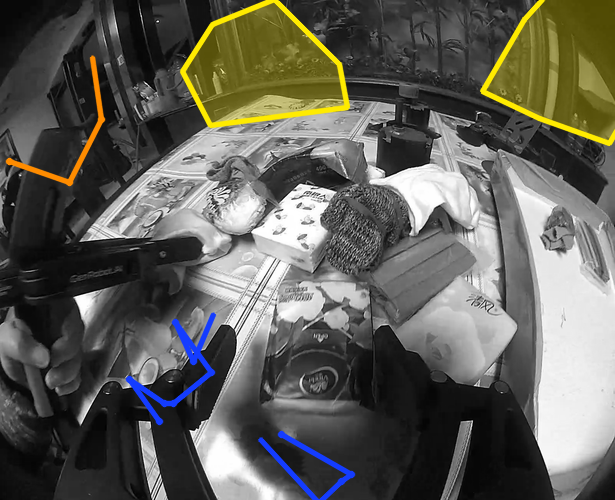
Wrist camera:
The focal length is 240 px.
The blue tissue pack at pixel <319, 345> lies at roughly 11.3 cm from the camera.
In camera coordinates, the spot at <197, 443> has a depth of 10.3 cm.
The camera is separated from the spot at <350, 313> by 12.2 cm.
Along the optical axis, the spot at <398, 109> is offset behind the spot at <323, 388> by 8.4 cm.
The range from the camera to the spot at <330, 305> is 12.6 cm.
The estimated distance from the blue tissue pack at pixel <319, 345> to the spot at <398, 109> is 22.5 cm.
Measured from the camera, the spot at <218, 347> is 9.1 cm away.
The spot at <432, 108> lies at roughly 45.7 cm from the camera.
